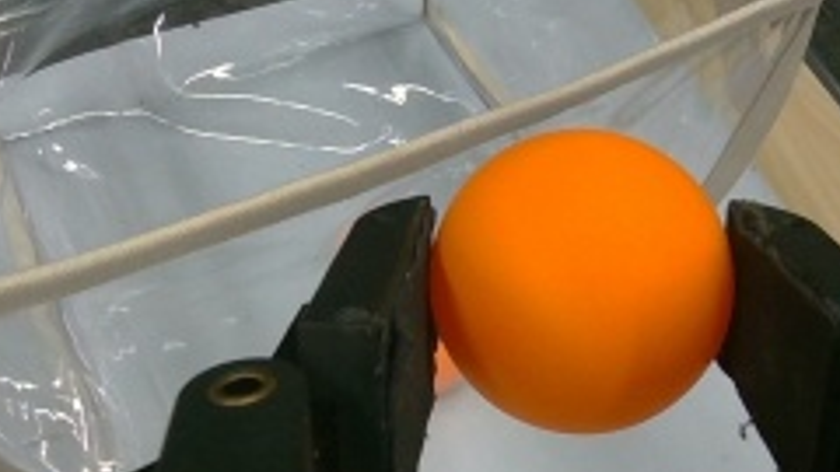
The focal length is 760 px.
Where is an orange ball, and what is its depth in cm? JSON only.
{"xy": [582, 274], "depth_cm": 8.3}
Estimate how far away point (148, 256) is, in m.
0.132
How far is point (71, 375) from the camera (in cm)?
31.9
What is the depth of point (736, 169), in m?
0.269
